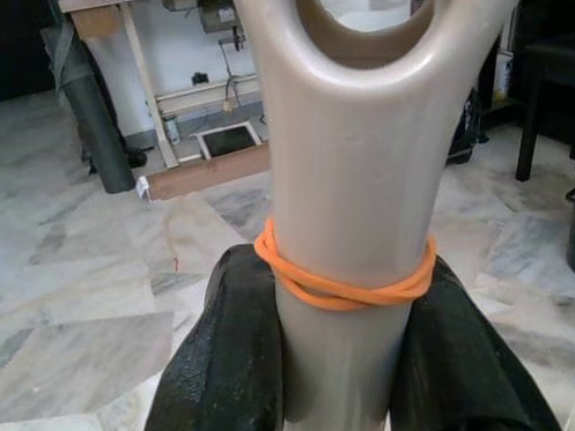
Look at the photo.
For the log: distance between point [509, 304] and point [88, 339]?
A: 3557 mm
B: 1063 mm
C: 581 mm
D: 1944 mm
B
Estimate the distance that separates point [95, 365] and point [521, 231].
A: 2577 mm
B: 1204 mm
B
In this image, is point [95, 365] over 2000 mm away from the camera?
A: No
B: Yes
A
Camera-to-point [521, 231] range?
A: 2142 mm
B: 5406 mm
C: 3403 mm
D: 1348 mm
D
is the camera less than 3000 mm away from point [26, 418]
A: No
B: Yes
B
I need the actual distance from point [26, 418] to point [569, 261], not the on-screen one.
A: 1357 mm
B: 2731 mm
A
